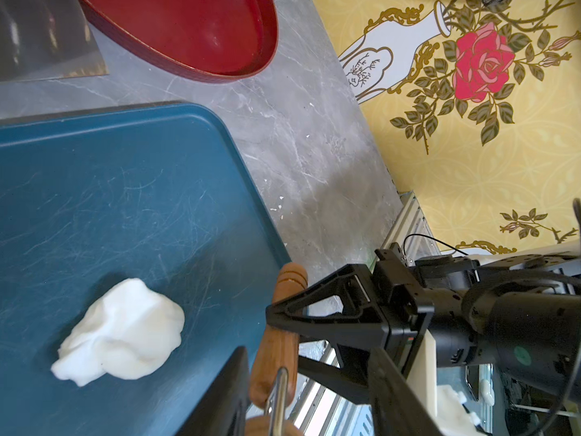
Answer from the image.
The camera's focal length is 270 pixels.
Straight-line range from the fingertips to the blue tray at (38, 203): 21.5cm.
